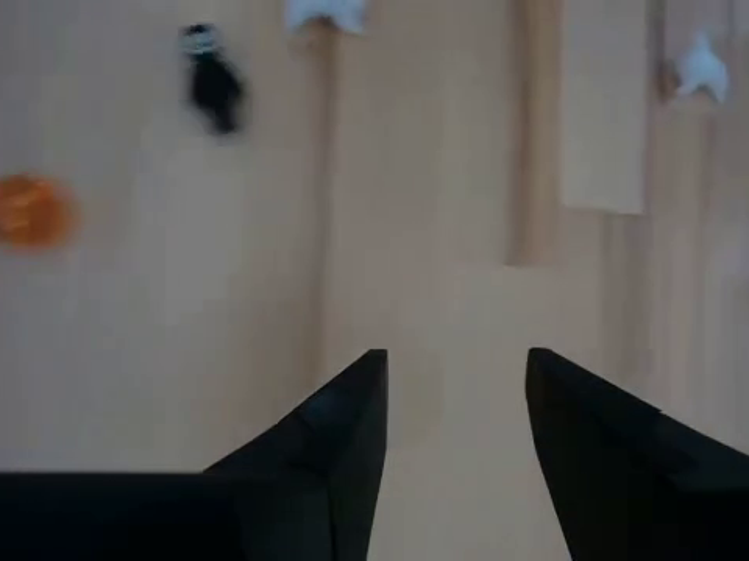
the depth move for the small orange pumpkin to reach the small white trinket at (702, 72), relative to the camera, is farther
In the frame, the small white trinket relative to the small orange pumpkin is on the right.
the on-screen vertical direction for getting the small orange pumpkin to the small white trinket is up
